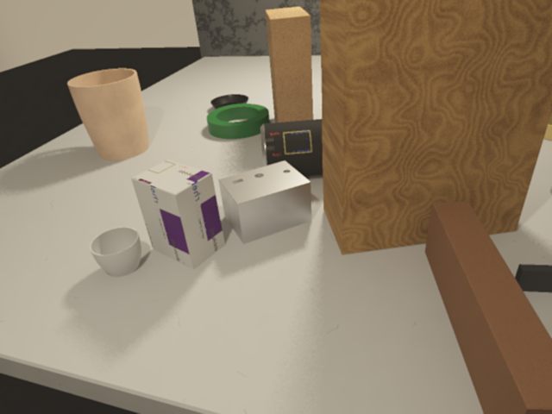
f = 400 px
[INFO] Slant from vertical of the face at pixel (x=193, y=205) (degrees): 0°
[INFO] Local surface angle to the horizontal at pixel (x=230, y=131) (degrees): 90°
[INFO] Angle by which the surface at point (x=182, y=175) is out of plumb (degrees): 90°
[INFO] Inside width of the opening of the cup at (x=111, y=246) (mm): 44 millimetres
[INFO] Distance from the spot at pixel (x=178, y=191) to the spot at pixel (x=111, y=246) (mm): 117 millimetres
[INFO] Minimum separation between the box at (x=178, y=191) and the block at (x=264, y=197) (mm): 18 millimetres
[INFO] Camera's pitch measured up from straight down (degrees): 58°
